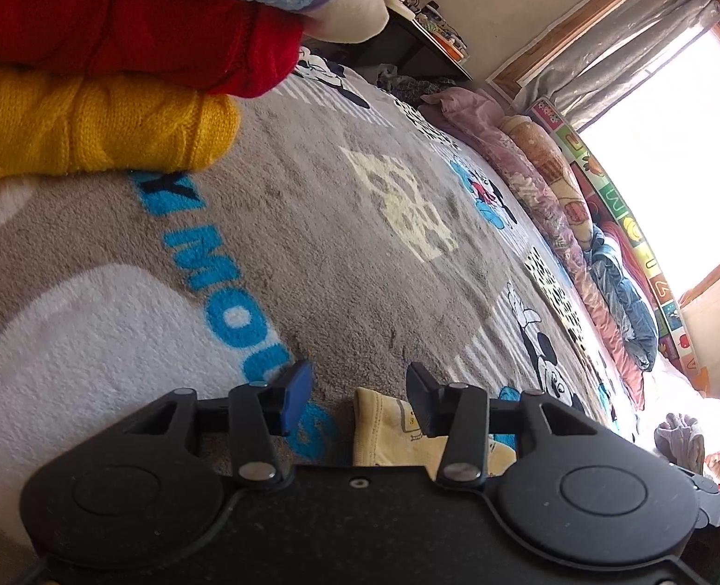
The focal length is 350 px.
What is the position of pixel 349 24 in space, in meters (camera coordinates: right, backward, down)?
(-0.004, -0.113, -0.112)

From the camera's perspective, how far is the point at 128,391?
9.8 cm

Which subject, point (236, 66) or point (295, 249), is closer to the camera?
point (236, 66)

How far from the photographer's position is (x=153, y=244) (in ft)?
0.437

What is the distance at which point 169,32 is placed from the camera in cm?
8.6

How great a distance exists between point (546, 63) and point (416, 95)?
69.6 cm

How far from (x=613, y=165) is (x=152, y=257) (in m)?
1.786

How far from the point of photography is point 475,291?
349mm

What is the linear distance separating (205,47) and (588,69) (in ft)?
5.643

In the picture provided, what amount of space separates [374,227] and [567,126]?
5.008 feet

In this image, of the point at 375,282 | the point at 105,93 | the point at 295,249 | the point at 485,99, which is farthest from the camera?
the point at 485,99

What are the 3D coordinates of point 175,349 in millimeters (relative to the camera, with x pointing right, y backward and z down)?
(-71, -119, 22)

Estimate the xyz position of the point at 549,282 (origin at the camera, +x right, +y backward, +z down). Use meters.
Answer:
(0.455, -0.743, -0.024)

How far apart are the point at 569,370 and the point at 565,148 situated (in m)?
1.297

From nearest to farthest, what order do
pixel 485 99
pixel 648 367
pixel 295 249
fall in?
pixel 295 249, pixel 648 367, pixel 485 99

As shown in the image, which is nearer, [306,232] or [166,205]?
[166,205]

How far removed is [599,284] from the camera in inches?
40.72

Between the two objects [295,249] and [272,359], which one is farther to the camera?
[295,249]

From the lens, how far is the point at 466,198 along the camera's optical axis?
0.554 m

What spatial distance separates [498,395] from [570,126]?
155.0cm

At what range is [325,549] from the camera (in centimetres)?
4.2

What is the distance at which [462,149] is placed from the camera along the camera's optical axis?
0.913 metres

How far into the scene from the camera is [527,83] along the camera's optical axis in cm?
129.1
